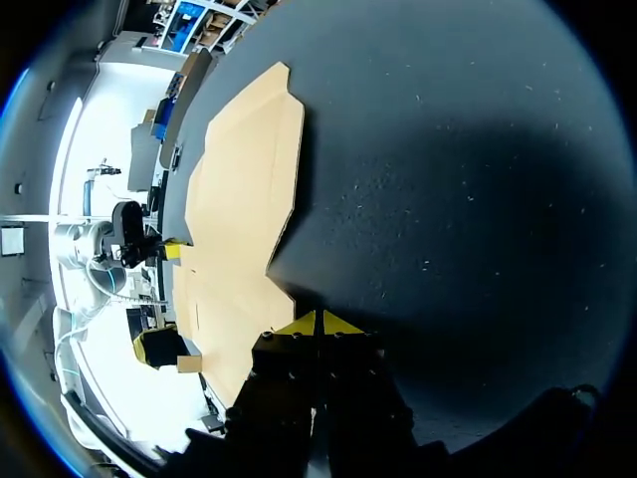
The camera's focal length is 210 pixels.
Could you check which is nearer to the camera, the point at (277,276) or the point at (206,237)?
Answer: The point at (277,276).
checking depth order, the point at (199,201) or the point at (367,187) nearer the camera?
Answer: The point at (367,187).
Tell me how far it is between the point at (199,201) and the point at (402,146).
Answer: 10 in.
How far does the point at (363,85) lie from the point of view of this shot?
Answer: 3 in.
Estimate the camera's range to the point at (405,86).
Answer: 3 in.
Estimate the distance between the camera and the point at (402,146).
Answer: 3 in.
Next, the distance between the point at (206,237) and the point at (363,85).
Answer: 9 in.
